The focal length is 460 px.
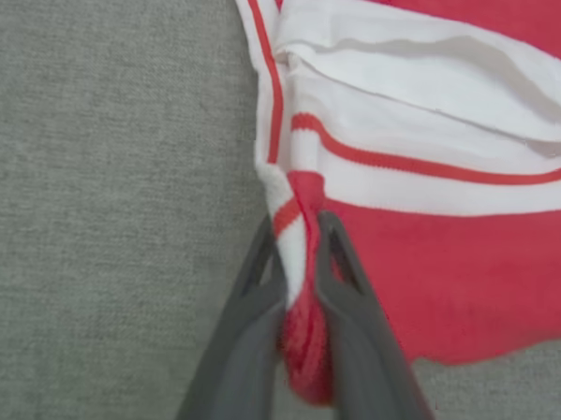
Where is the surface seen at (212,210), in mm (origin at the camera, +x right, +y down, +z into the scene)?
(-21, 0, 142)

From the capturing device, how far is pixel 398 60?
0.156 meters

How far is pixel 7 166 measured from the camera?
0.458 ft

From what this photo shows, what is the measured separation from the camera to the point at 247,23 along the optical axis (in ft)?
0.524

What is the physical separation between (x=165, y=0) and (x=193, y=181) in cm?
7.1

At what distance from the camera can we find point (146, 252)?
0.137 metres

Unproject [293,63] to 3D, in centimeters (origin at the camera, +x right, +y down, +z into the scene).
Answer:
(0.4, -4.8, 15.0)

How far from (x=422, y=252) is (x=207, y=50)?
9.9 centimetres

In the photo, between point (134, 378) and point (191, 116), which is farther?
point (191, 116)

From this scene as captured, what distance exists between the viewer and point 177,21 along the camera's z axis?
16.3cm

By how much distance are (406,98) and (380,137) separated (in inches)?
0.72

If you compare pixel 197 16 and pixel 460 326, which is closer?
pixel 460 326

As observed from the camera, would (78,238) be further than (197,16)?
No

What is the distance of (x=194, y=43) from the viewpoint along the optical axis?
0.524 feet

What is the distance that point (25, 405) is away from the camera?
12.2cm

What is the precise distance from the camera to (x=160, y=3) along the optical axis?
0.165 meters

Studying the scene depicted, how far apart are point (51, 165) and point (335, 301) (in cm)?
10.4

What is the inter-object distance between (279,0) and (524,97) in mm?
95

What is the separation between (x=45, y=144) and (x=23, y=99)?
1.7 centimetres

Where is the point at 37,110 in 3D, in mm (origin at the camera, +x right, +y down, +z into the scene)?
(-75, -31, 146)

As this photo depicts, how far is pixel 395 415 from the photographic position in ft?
0.201
